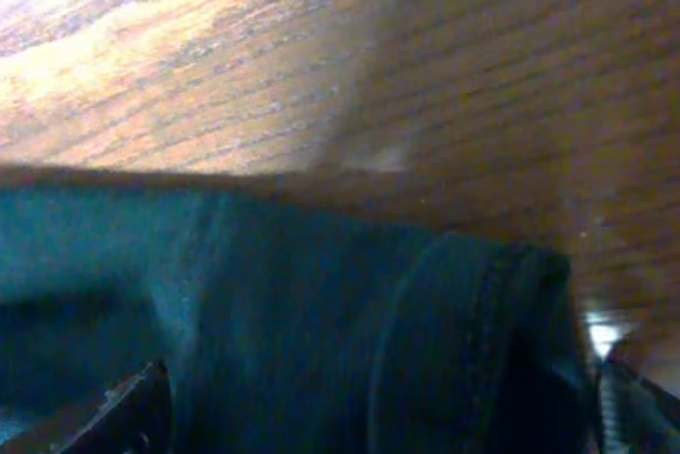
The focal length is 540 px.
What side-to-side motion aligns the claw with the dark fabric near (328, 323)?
Left 1.1 centimeters
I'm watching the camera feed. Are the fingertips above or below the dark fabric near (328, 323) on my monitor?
Below
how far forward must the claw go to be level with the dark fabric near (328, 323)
2.0 centimeters
